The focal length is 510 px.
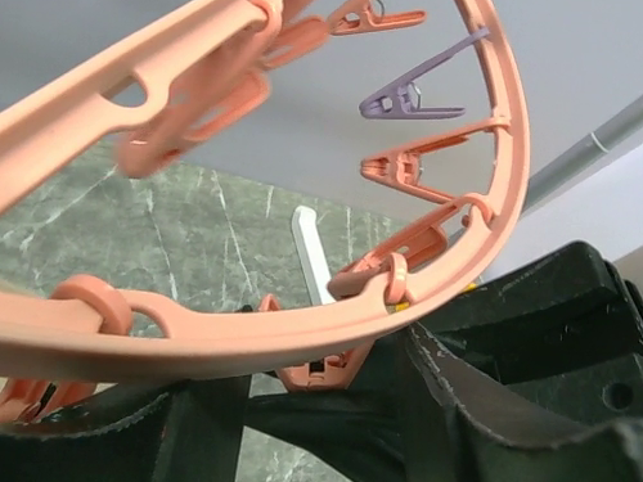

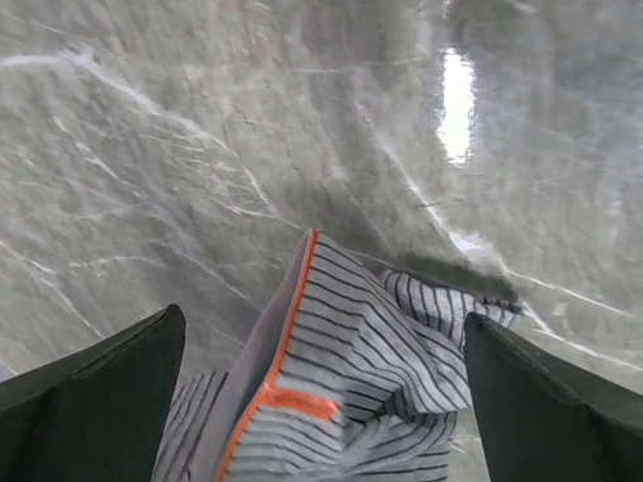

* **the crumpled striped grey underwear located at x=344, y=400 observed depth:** 0.19 meters.
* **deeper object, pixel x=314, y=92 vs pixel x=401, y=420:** Pixel x=401, y=420.
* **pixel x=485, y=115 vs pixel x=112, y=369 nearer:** Pixel x=112, y=369.
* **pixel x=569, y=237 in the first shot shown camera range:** 0.93 meters.
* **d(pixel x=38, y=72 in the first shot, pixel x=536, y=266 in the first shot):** 0.53 meters.
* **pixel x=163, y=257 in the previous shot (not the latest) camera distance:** 0.56 meters.
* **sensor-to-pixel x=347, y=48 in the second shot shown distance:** 0.19 meters.
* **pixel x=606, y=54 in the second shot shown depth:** 0.16 meters.
